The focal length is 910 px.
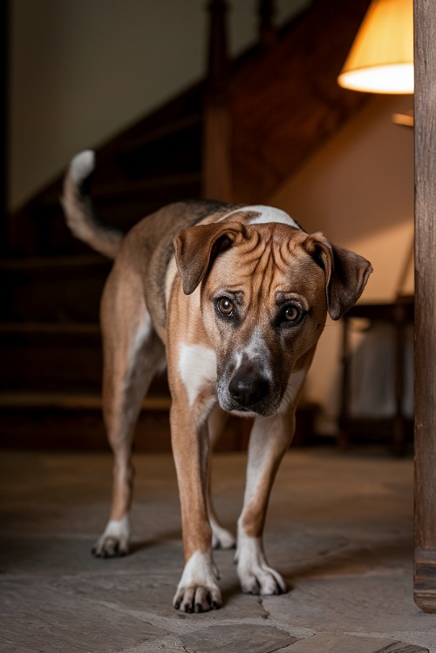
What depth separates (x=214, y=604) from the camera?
7.36 ft

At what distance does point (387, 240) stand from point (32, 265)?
7.26 feet

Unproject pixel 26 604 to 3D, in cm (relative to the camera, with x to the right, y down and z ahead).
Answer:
(-47, 69, 225)

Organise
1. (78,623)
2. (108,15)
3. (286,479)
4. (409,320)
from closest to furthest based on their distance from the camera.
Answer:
(78,623) → (286,479) → (409,320) → (108,15)

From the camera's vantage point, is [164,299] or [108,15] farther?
[108,15]

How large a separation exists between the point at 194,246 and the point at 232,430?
290cm

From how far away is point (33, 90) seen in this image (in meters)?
6.87

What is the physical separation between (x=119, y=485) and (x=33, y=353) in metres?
2.64

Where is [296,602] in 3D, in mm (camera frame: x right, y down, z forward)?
(198, 702, 2312)

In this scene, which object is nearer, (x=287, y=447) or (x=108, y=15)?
(x=287, y=447)

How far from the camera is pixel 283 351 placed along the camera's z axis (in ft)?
7.25

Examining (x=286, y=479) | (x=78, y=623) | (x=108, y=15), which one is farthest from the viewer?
(x=108, y=15)

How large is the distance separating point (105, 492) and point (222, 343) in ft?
5.96

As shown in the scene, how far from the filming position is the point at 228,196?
15.9 feet

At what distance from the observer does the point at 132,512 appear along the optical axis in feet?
11.3

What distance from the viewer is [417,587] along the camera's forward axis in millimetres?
2219

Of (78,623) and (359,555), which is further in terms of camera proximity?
(359,555)

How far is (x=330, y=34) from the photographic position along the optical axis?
17.9 ft

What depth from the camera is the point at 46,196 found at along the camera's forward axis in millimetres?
6309

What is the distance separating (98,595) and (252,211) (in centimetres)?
112

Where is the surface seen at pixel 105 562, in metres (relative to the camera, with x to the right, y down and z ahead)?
(-0.34, 0.71, 2.73)

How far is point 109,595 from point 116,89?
5.18 meters

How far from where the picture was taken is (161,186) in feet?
17.7
